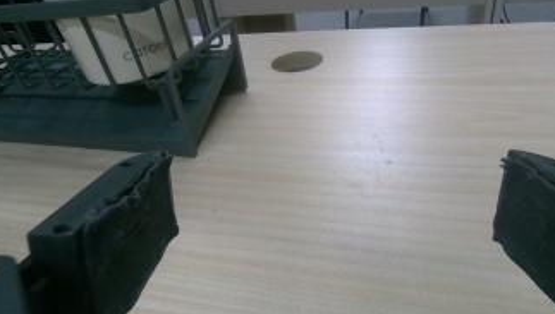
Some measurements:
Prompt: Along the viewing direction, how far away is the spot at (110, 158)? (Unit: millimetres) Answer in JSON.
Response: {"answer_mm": 265}

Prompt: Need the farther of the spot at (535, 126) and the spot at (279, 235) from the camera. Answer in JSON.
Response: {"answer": "spot at (535, 126)"}

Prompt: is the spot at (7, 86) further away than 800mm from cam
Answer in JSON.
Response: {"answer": false}

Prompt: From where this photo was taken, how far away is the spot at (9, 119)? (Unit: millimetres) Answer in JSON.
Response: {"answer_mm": 306}

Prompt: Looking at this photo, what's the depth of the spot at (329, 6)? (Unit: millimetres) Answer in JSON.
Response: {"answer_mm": 1537}

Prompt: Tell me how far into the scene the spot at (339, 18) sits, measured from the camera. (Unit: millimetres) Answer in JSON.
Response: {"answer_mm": 2298}

